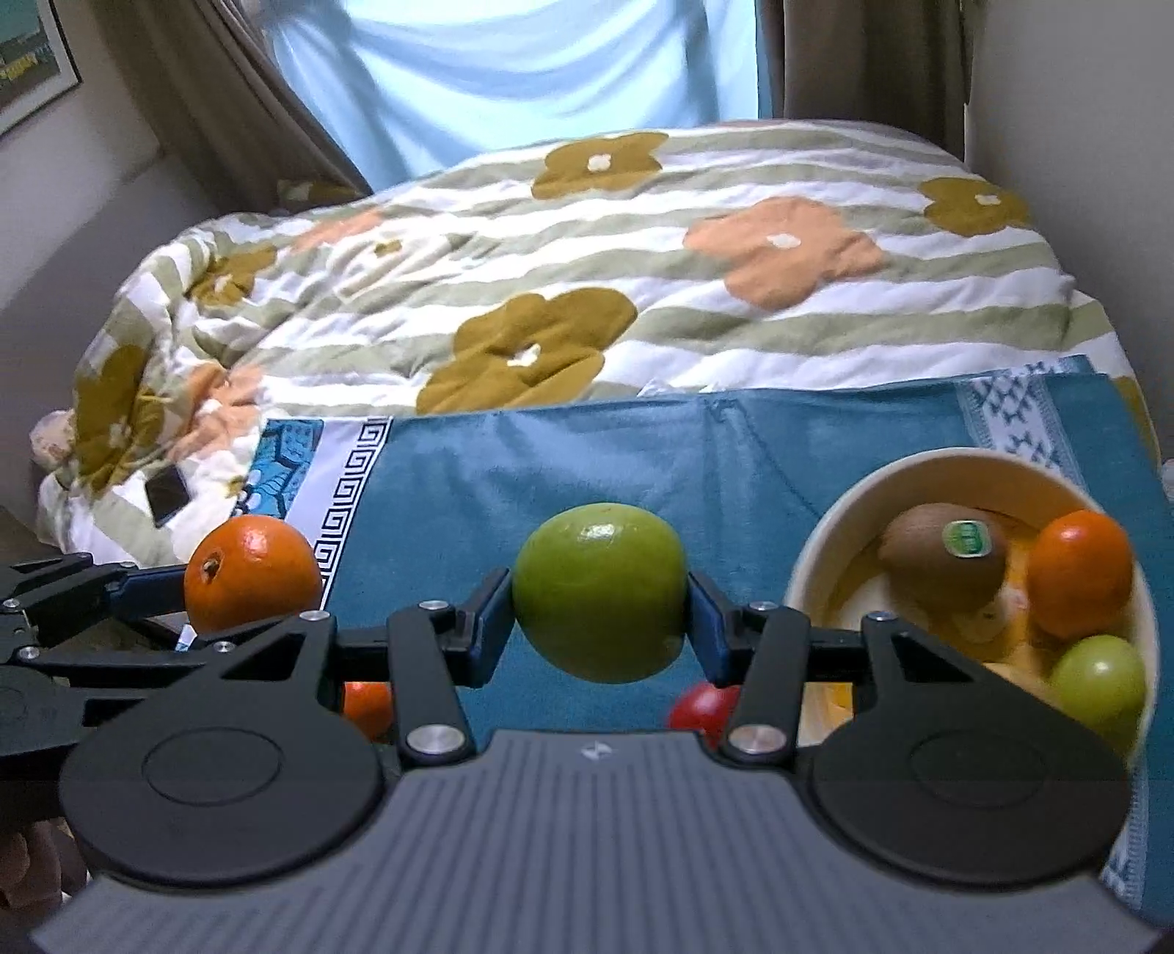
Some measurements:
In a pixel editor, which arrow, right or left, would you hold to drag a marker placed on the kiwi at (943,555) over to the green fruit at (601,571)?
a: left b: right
a
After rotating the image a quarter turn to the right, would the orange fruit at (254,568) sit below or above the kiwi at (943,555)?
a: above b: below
a
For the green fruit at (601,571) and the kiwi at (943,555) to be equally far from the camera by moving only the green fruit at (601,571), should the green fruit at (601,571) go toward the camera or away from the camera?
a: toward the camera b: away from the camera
b
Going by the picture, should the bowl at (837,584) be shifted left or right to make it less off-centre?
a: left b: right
a
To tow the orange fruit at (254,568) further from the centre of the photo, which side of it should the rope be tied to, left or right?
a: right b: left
b
